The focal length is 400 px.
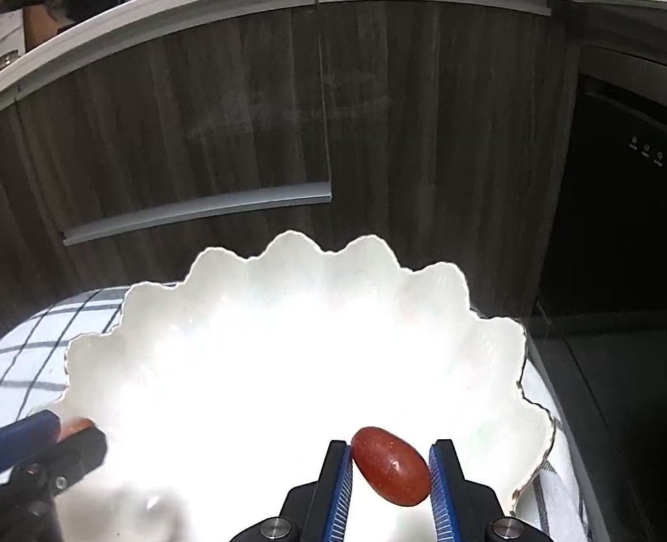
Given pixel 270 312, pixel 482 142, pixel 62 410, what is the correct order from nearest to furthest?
pixel 62 410, pixel 270 312, pixel 482 142

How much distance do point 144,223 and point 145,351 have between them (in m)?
0.53

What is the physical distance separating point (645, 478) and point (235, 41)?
0.87m

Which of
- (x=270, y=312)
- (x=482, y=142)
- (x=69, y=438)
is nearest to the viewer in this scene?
(x=69, y=438)

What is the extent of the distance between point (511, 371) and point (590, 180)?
49.0cm

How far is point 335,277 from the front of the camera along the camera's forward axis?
288 mm

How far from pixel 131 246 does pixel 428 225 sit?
1.923 ft

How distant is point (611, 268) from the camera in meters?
0.48

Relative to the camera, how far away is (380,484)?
103mm

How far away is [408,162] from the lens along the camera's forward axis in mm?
661

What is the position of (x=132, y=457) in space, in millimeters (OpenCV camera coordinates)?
(-134, 112, 217)

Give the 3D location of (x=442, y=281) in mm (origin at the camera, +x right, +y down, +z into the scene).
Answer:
(67, 6, 243)

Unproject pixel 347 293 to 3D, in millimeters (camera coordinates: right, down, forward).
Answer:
(10, 16, 283)

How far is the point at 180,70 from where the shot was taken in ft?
1.87

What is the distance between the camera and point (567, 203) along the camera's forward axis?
0.60 meters

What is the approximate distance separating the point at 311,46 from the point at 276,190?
0.847 feet

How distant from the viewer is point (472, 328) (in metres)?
0.21

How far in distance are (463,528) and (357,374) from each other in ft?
0.64

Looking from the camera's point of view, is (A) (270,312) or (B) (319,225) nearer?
(A) (270,312)

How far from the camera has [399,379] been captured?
242mm

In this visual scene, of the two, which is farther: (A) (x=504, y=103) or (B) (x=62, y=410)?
(A) (x=504, y=103)

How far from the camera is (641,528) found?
34.4cm

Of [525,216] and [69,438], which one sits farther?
[525,216]
